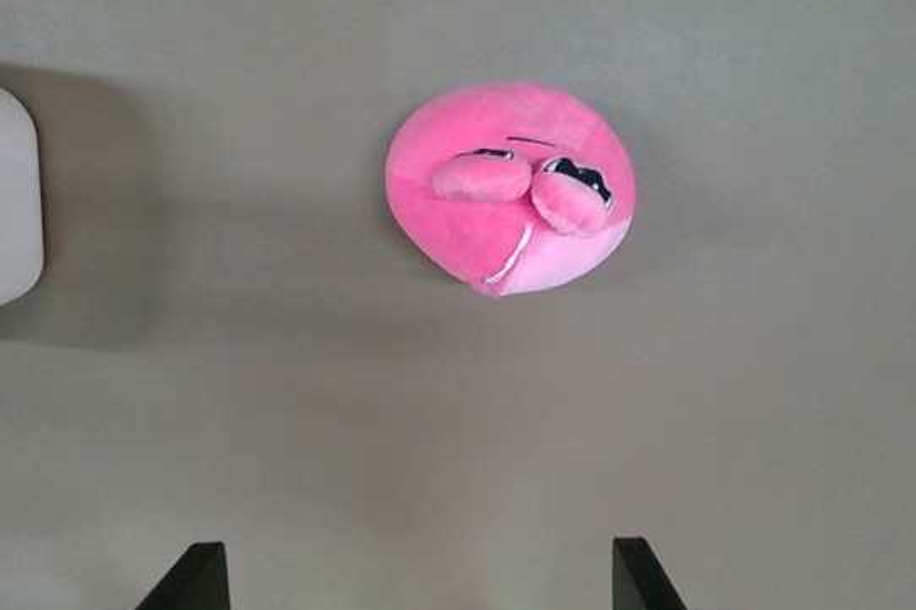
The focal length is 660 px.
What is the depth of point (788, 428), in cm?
62.2
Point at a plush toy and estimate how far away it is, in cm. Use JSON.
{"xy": [511, 185], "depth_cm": 39.6}
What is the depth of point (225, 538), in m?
0.70
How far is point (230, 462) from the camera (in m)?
0.67
